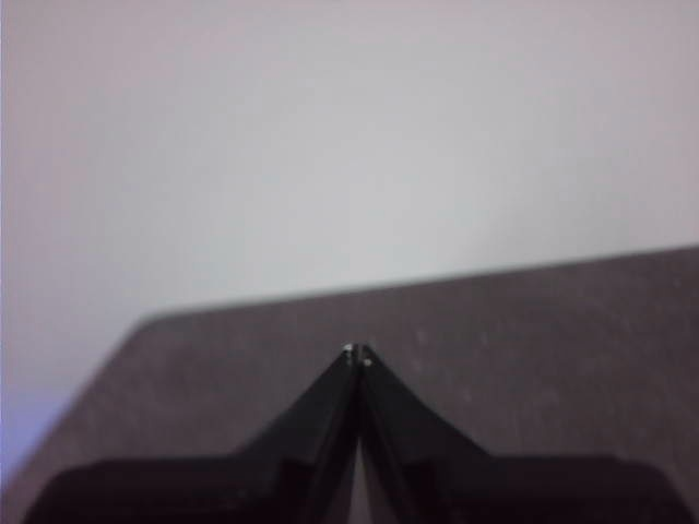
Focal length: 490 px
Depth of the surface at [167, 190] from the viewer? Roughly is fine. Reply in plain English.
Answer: The surface at [167, 190] has a depth from the camera of 30in.
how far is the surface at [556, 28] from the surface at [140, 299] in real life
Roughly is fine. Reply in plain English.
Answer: The distance from the surface at [140, 299] to the surface at [556, 28] is 30in.
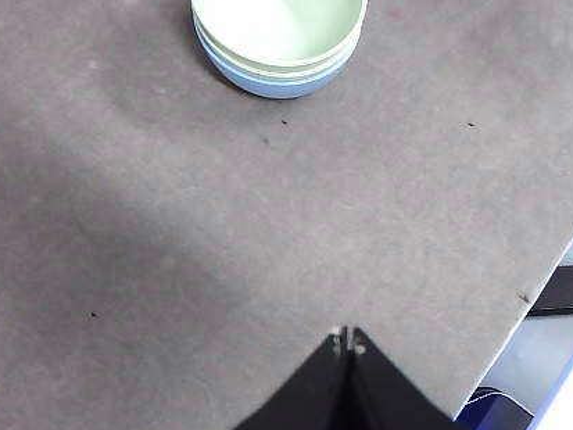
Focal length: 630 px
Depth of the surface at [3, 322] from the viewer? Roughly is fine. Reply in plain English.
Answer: The surface at [3, 322] has a depth from the camera of 19in.
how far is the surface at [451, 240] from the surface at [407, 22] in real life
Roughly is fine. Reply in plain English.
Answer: The distance from the surface at [407, 22] to the surface at [451, 240] is 9in.
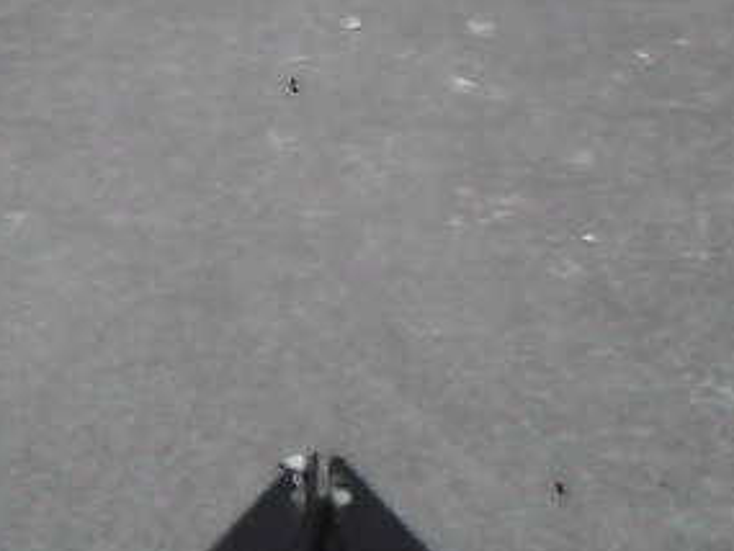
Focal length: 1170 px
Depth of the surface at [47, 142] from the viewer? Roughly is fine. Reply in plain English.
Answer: The surface at [47, 142] has a depth from the camera of 18in.
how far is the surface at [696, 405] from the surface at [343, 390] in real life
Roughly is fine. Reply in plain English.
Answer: The distance from the surface at [343, 390] to the surface at [696, 405] is 4in.
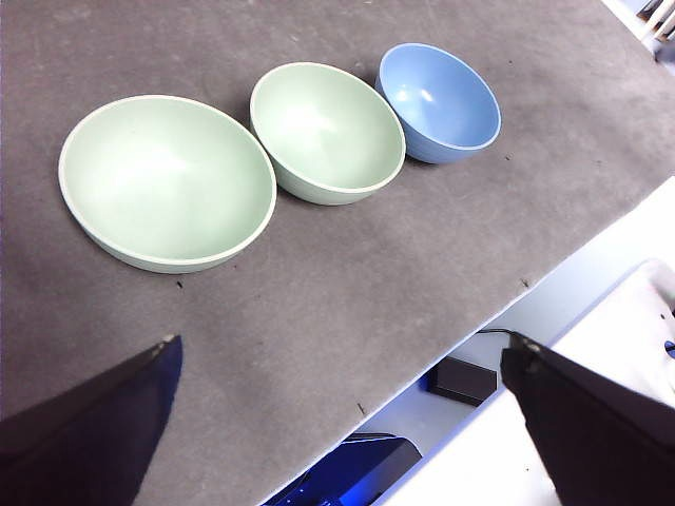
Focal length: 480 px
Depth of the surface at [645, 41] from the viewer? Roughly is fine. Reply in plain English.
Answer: The surface at [645, 41] has a depth from the camera of 35in.
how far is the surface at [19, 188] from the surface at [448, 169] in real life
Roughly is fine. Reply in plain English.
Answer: The distance from the surface at [448, 169] to the surface at [19, 188] is 15in.
